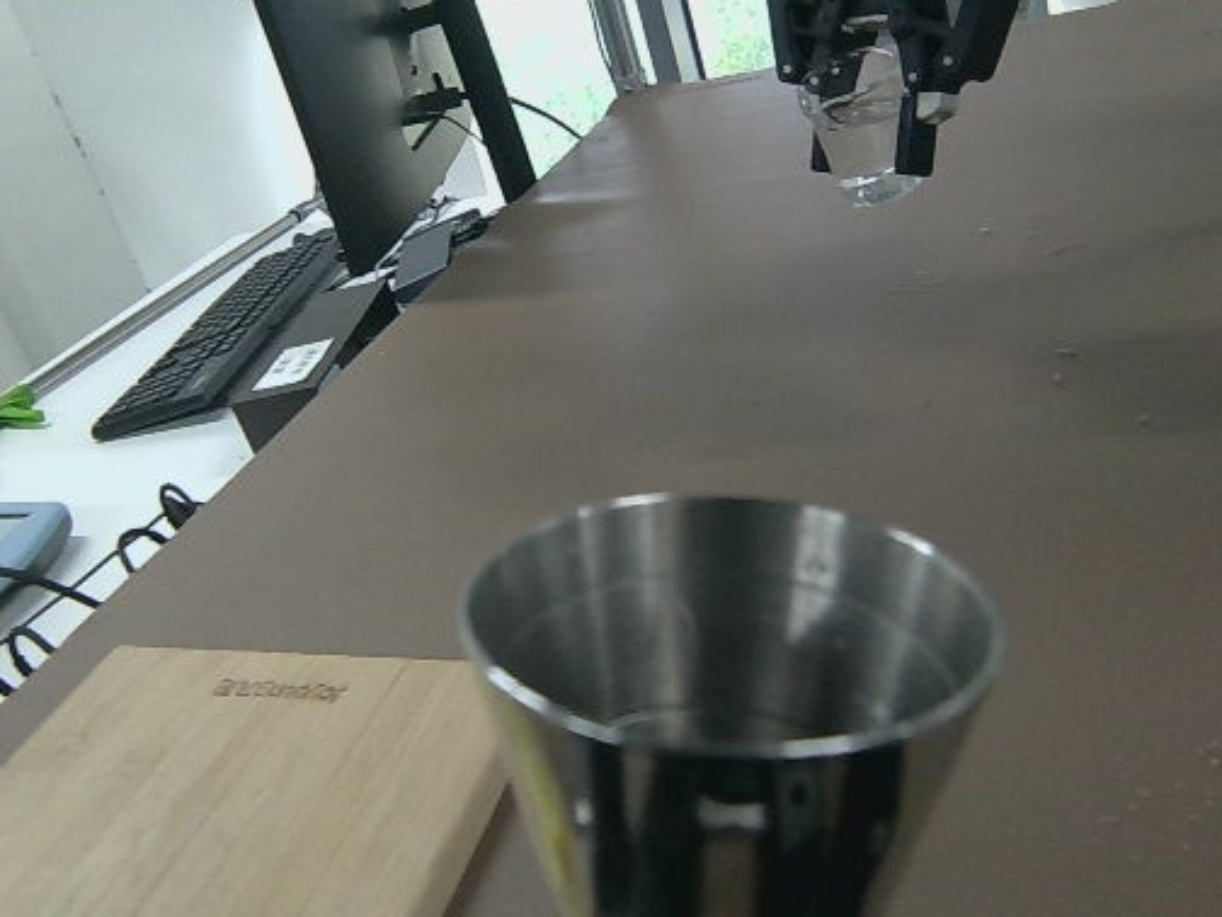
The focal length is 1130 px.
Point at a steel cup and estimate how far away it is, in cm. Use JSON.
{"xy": [738, 685], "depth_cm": 20.0}
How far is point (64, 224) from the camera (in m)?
2.318
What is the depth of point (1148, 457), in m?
0.501
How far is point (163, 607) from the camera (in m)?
0.616
